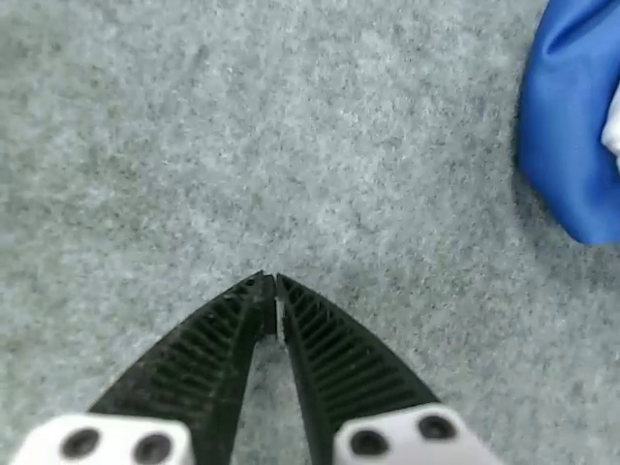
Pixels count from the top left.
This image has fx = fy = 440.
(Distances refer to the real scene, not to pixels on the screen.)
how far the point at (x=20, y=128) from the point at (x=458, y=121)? Roughly 13.1cm in a straight line.
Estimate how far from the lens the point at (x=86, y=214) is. About 12.3cm.
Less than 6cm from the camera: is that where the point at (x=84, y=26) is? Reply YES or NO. NO
